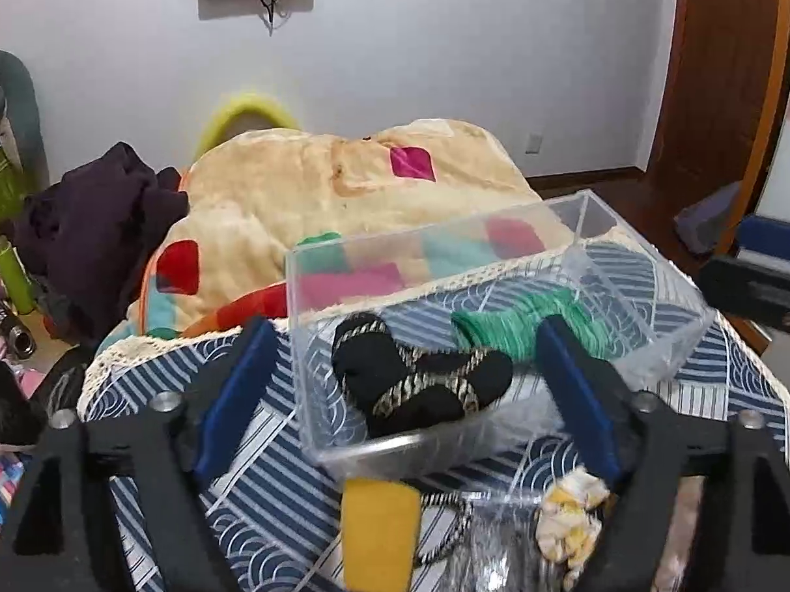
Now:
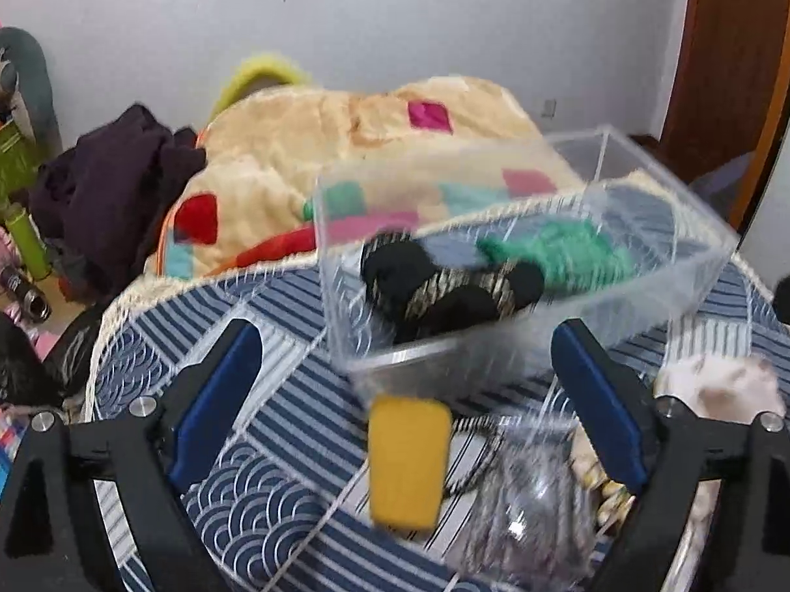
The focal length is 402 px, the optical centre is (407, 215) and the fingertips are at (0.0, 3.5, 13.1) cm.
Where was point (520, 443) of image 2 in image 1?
[489, 517]
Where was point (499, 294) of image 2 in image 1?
[464, 394]
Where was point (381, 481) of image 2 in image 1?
[353, 555]
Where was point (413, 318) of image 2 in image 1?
[380, 415]
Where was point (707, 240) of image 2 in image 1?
[687, 306]
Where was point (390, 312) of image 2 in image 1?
[359, 406]
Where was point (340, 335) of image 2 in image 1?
[311, 418]
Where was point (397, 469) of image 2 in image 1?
[368, 544]
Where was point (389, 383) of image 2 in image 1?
[358, 468]
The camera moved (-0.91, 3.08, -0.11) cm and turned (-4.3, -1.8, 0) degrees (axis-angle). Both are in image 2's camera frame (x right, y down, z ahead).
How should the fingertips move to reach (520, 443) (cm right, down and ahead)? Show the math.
Same point in image 1: (489, 517)
Lens distortion: too large to triangulate
Estimated depth ≈ 16.9 cm
Right of the camera ≈ 5.6 cm
Down from the camera ≈ 11.2 cm
Offset = (right, down, depth) − fingertips = (5.6, 11.2, 16.9) − (0.0, 3.5, 13.1) = (5.6, 7.7, 3.8) cm
Is that point where the fingertips would close? no
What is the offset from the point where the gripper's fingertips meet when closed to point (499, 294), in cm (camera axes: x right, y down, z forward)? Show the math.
Same point in image 1: (464, 394)
Lens distortion: too large to triangulate
Estimated depth ≈ 15.9 cm
Right of the camera = (x − centre x) × depth ÷ focal length = (499 − 407) × 15.9 ÷ 402 = 3.6 cm
Down from the camera = (y − centre y) × depth ÷ focal length = (294 − 215) × 15.9 ÷ 402 = 3.1 cm
Offset = (right, down, depth) − fingertips = (3.6, 3.1, 15.9) − (0.0, 3.5, 13.1) = (3.6, -0.4, 2.8) cm
Is that point where the fingertips would close? no
